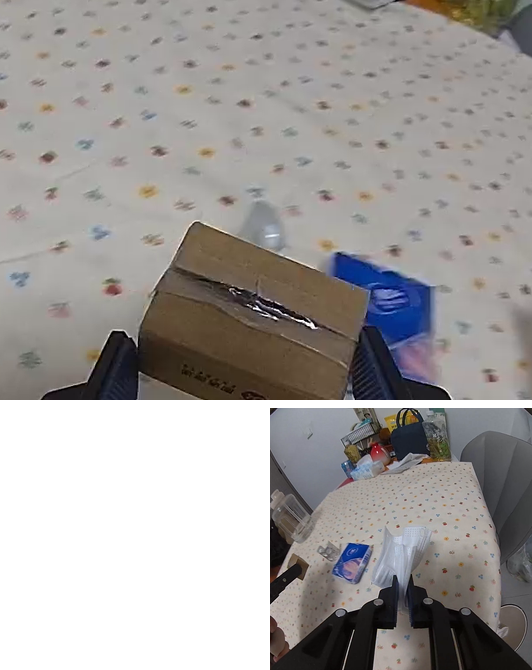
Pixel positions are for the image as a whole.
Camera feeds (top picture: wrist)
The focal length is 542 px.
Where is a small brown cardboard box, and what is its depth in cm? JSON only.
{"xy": [255, 365], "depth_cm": 11.0}
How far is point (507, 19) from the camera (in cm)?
54.8
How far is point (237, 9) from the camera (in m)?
0.40
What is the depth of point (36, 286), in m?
0.20
